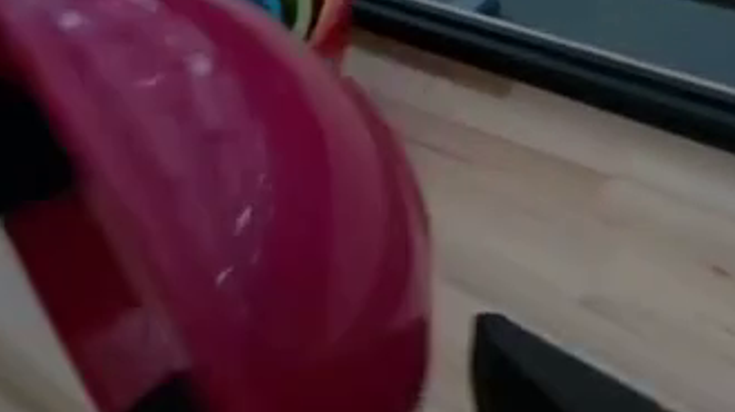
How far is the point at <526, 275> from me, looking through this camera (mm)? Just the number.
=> 362
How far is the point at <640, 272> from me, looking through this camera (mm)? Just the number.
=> 351
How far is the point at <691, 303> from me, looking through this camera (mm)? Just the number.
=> 338
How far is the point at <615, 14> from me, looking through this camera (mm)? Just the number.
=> 479
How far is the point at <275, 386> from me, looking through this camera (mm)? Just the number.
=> 72
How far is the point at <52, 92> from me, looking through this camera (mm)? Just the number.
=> 72
